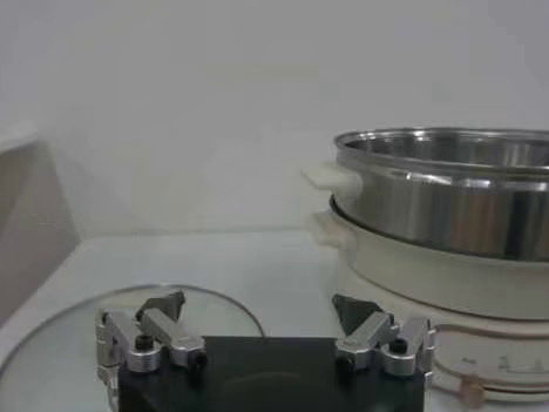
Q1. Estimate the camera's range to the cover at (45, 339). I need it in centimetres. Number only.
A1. 45.6

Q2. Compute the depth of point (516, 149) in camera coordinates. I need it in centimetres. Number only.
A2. 52.0

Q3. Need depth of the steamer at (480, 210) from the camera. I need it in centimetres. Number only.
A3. 31.4

